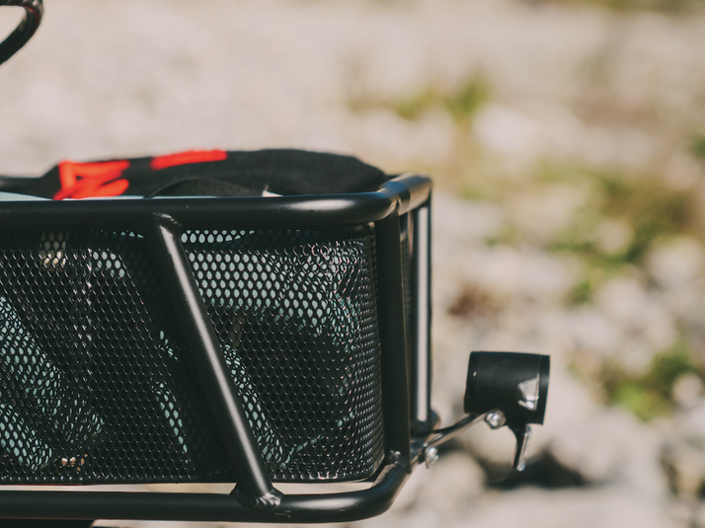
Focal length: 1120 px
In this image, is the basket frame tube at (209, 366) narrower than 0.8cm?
No.
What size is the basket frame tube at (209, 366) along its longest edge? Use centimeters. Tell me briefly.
Roughly 19.4cm at its longest.
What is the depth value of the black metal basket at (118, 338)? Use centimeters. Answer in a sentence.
I'd estimate 72.3cm.
